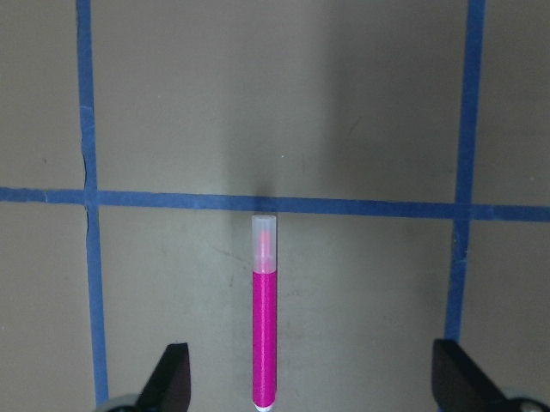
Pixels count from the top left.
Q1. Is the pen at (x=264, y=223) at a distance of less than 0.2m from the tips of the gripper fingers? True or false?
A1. True.

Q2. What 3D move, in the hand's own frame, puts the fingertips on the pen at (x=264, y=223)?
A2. 0.022m left / 0.036m up / 0.099m forward.

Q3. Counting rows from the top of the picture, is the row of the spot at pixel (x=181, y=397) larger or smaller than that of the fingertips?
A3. Larger.

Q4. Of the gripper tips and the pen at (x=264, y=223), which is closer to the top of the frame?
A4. The pen at (x=264, y=223).

